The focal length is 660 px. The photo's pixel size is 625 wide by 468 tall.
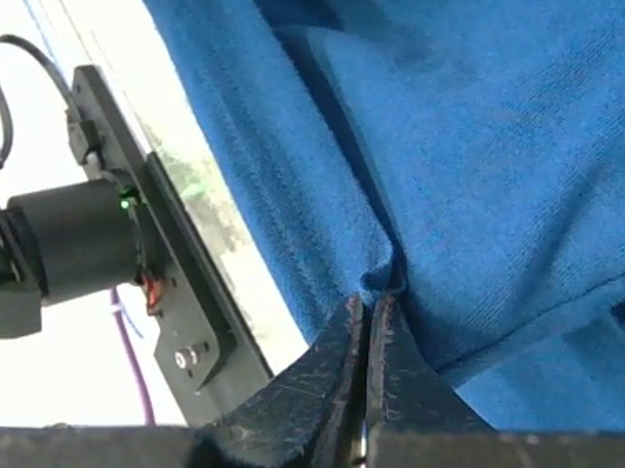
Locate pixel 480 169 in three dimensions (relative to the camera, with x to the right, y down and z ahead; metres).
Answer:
(0.036, -0.014, 0.137)

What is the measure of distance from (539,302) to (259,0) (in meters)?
0.125

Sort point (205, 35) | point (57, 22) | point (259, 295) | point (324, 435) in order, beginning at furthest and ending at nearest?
point (57, 22)
point (259, 295)
point (205, 35)
point (324, 435)

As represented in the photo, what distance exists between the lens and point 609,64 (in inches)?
4.80

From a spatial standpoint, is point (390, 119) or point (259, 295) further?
point (259, 295)

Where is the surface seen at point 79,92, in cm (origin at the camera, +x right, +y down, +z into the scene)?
(-14.2, -8.7, 42.3)

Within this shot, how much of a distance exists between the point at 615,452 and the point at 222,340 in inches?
12.80

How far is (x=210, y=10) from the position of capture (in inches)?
7.68

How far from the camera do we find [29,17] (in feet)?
1.623

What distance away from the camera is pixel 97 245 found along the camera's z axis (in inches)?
14.36

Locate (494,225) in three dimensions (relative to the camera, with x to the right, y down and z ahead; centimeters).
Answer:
(3.8, -0.2, 13.2)

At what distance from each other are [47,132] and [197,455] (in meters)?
0.552

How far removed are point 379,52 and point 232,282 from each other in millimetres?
193

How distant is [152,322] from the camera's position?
17.22 inches

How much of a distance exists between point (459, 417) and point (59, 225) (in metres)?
0.314

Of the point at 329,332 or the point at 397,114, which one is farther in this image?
the point at 397,114

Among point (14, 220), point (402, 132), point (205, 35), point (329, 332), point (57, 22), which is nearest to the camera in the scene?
point (329, 332)

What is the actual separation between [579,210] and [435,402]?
0.199 ft

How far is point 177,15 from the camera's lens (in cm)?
19.9

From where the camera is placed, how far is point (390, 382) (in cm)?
9.4

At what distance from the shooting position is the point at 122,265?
0.377 m

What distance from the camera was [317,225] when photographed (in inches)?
6.34

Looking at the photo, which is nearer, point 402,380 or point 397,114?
point 402,380
